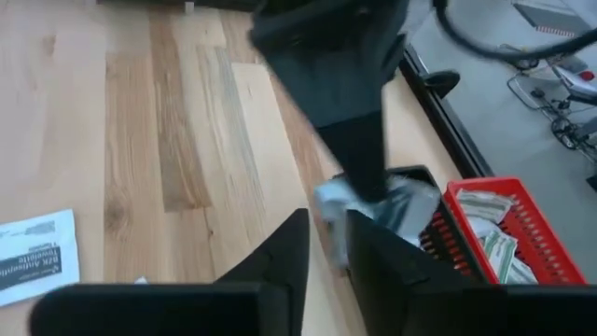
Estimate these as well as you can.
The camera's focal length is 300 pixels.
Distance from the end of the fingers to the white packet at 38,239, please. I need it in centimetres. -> Approx. 22.5cm.
